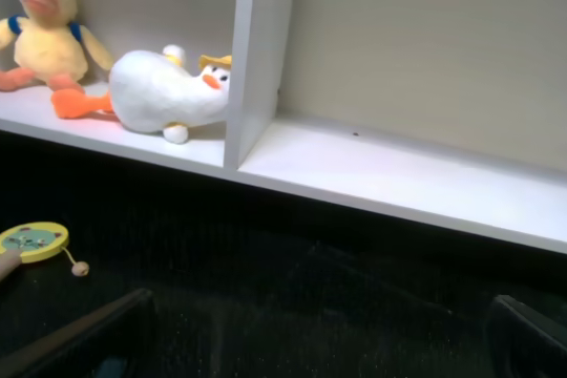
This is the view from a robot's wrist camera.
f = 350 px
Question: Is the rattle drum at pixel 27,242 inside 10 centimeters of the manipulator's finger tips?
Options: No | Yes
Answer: No

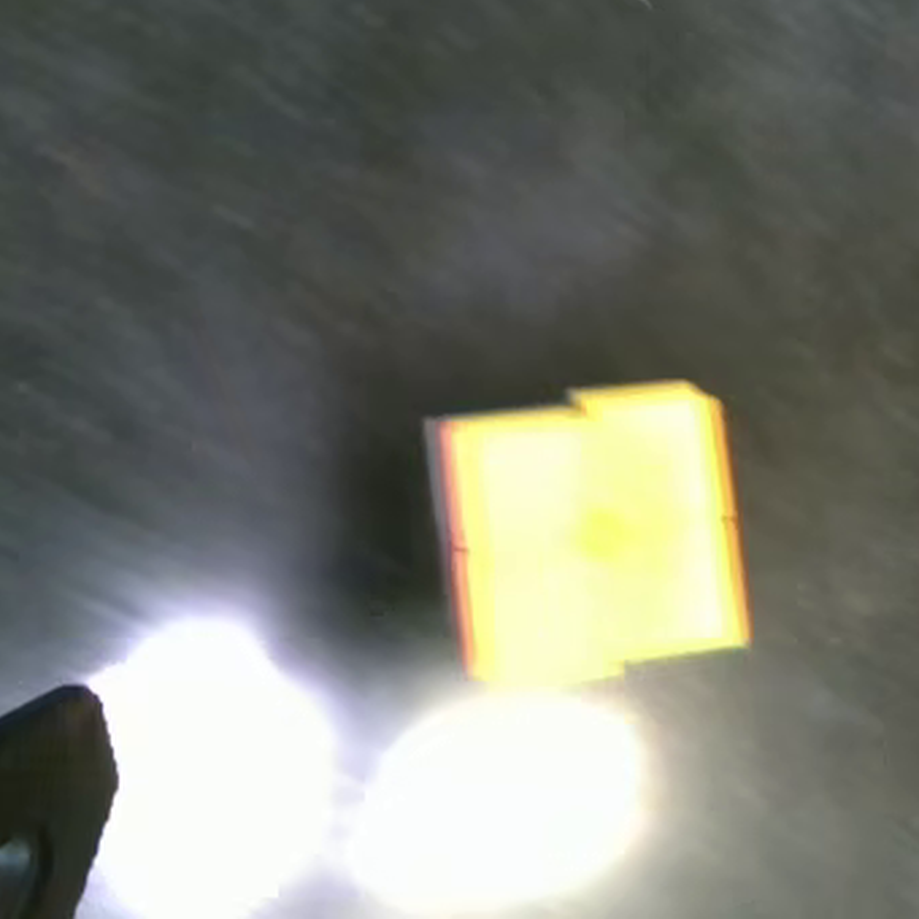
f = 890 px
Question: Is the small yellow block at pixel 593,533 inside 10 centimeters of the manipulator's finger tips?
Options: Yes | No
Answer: Yes

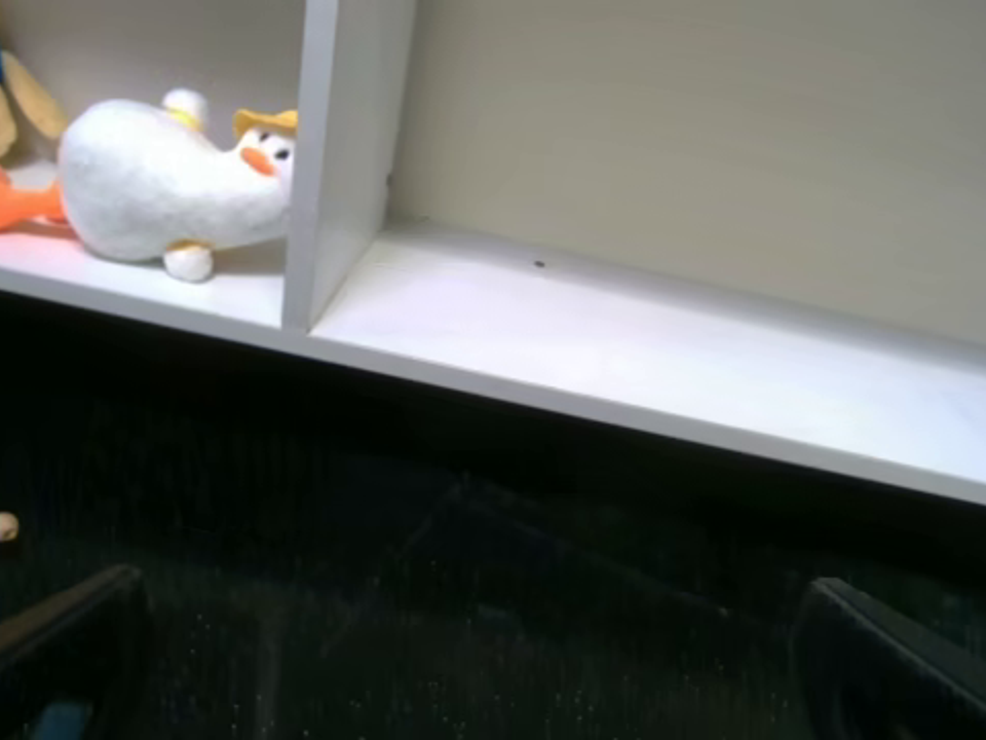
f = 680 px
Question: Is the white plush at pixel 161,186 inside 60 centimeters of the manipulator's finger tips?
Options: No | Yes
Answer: Yes

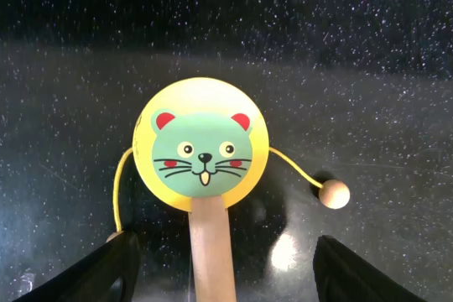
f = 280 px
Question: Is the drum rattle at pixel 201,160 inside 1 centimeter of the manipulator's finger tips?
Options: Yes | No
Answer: No

